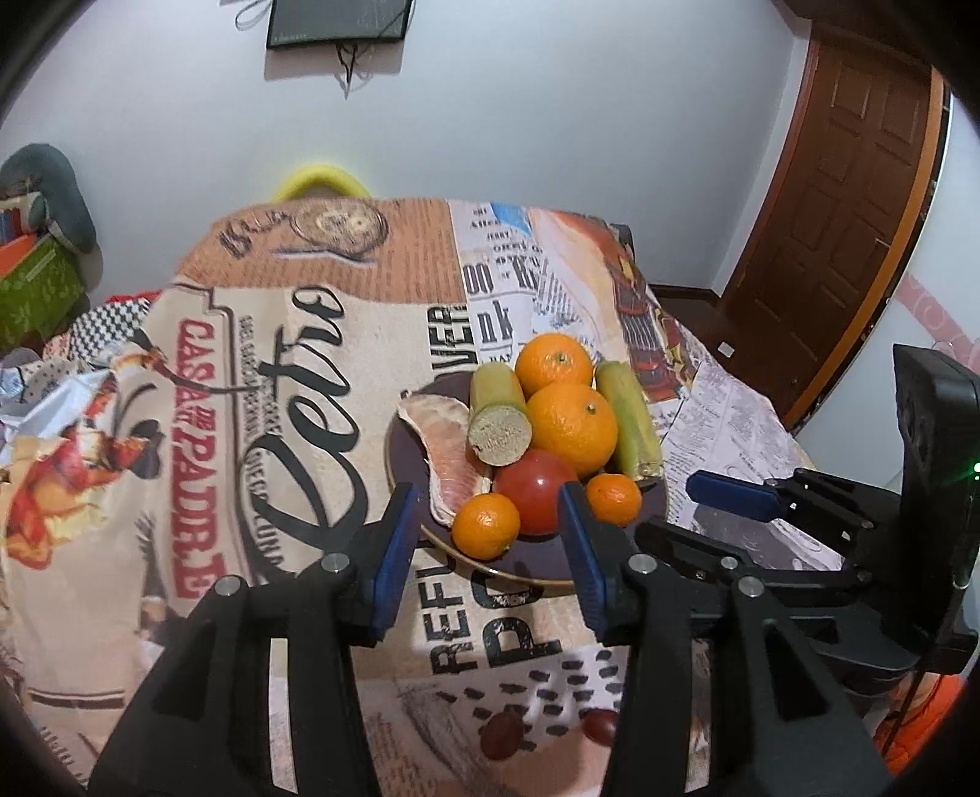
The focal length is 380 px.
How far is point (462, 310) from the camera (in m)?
0.377
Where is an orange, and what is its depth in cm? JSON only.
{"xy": [573, 422], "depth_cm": 22.4}
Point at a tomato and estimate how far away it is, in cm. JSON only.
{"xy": [532, 482], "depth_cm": 19.0}
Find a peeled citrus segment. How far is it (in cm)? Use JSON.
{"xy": [440, 419], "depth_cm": 23.7}
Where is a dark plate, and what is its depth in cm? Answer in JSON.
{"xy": [536, 560], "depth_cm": 18.6}
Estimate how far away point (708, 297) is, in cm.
195.5
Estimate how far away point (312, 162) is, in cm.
89.2
